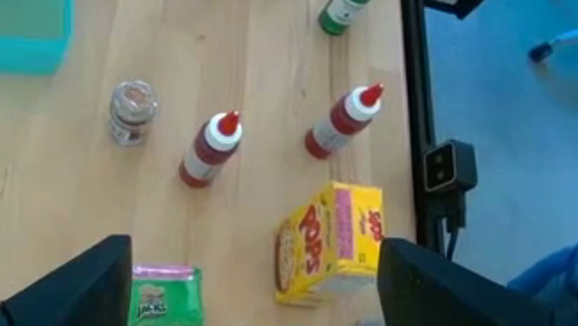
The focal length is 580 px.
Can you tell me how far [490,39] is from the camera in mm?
2016

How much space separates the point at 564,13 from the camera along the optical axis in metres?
2.219

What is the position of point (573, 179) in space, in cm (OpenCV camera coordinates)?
(86.0, 5.1, 191.0)

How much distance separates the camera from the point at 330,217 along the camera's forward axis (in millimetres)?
438

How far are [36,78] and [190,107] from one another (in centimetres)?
14.8

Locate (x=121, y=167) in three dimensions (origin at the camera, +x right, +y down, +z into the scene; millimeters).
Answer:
(-153, 4, 505)

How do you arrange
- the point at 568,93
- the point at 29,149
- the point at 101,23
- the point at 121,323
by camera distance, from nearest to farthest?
1. the point at 121,323
2. the point at 29,149
3. the point at 101,23
4. the point at 568,93

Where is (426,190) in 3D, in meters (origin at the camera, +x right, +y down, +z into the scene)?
(0.135, 0.028, 0.608)

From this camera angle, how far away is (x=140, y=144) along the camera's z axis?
521 millimetres

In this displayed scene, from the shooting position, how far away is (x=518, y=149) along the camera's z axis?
1.871 m

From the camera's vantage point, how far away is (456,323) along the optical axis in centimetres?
8.3

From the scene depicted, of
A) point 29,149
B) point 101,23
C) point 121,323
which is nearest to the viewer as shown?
point 121,323

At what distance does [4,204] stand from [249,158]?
0.229m

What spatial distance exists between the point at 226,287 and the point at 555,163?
5.429 feet

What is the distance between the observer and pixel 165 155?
527mm

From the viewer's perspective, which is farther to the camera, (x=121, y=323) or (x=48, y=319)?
(x=121, y=323)

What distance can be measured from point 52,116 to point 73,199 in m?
0.083

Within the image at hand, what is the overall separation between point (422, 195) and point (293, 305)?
0.186 meters

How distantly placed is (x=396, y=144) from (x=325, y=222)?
8.46 inches

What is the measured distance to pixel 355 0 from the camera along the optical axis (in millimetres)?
610

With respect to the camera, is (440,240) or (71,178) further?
(440,240)

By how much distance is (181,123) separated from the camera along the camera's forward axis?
21.47 inches

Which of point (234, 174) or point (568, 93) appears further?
point (568, 93)
